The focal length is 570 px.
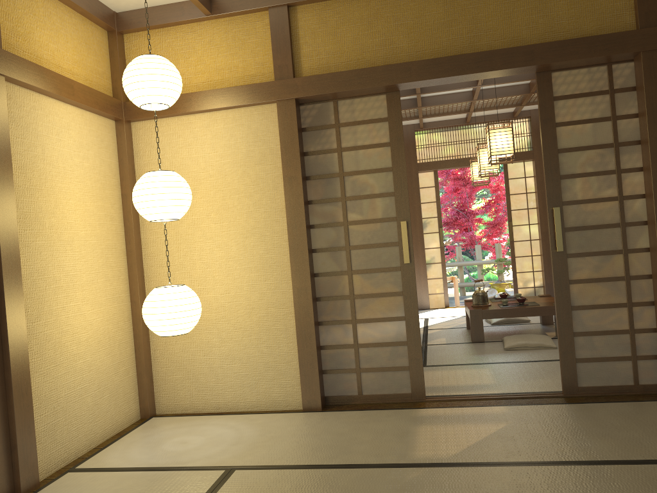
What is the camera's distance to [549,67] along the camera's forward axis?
3.80 metres

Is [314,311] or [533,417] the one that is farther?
[314,311]

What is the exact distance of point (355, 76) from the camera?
3.95 m

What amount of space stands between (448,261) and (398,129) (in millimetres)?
11603

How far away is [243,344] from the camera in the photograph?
13.8ft

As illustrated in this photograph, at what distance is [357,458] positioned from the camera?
10.1 feet

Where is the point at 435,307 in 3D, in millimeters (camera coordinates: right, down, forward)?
(1751, 994, 9324)

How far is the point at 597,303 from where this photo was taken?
3876mm

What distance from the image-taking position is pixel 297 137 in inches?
159

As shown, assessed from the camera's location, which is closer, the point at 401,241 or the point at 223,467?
the point at 223,467

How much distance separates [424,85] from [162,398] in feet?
9.89

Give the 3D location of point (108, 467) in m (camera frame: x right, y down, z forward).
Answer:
(-1.26, 1.27, 3.27)

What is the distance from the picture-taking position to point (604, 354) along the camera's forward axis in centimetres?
387

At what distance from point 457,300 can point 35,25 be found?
805cm

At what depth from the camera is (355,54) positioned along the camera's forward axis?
4.01 m

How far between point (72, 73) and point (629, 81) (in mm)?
3718

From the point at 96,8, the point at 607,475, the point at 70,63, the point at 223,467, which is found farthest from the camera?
the point at 96,8

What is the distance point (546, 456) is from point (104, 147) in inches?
136

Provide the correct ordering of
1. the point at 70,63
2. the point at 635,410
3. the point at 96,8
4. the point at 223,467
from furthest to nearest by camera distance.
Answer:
the point at 96,8, the point at 70,63, the point at 635,410, the point at 223,467

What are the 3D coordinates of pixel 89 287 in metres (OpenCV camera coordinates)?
(-1.58, 0.27, 3.76)

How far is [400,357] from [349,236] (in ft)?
3.13

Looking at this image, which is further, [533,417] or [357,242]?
[357,242]

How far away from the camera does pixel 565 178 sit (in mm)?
3896
